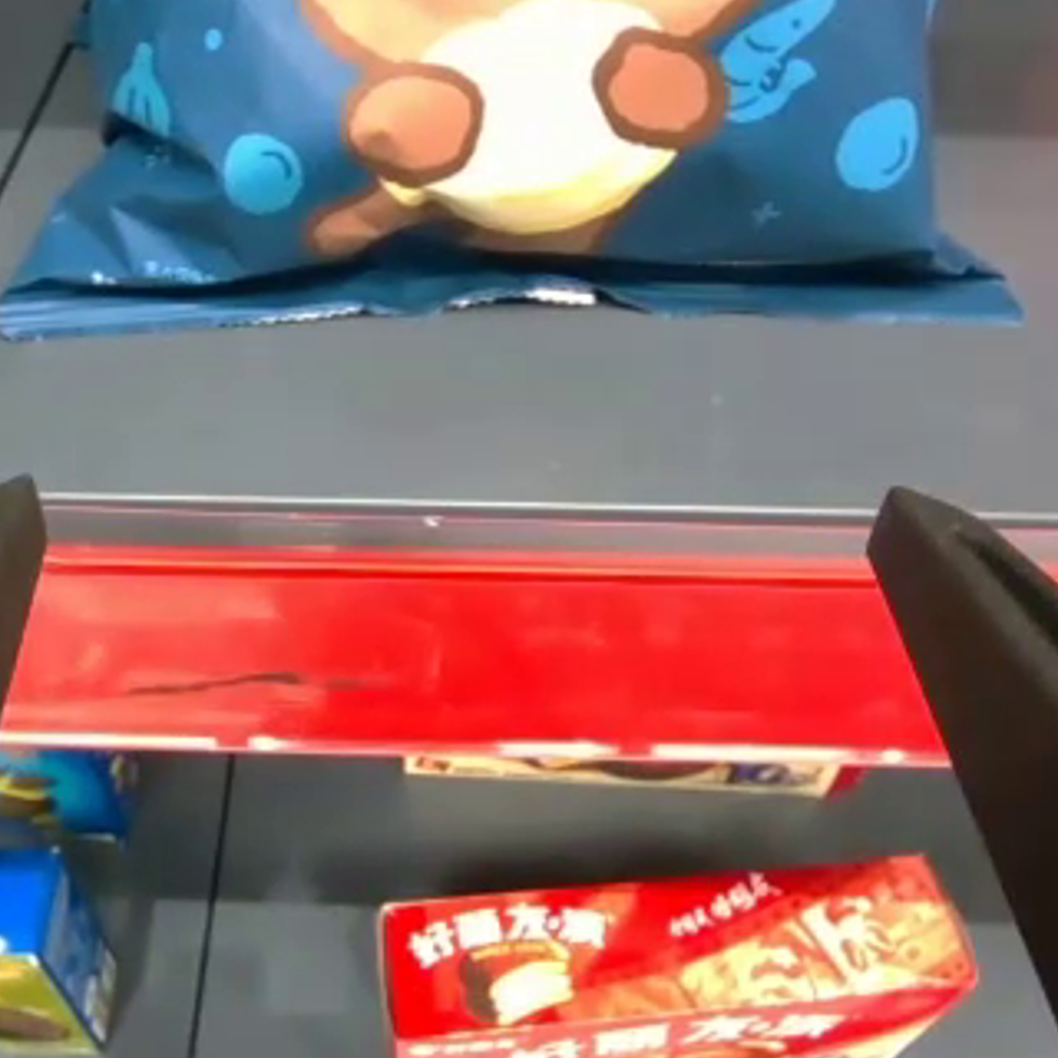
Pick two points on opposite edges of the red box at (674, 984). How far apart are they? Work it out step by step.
Physical size ≈ 23.3 cm
Edge pixels: (387, 1012), (973, 956)
Size in the image = sqrt((973 - 387)^2 + (1012 - 956)^2) = 589 px
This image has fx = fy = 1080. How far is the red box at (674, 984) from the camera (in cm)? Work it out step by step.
Distance from the camera = focal length * physical size / size in the image = 1080 * 23.3 / 589 = 42.7 cm
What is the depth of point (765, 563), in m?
0.187
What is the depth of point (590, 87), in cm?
17.3
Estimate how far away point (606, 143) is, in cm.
18.0
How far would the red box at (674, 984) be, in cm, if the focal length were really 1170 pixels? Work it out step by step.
Distance from the camera = focal length * physical size / size in the image = 1170 * 23.3 / 589 = 46.3 cm
